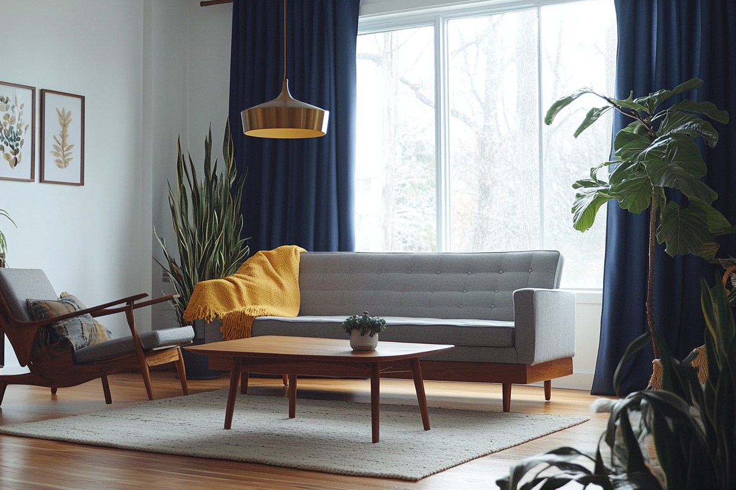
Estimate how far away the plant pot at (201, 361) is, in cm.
556.2
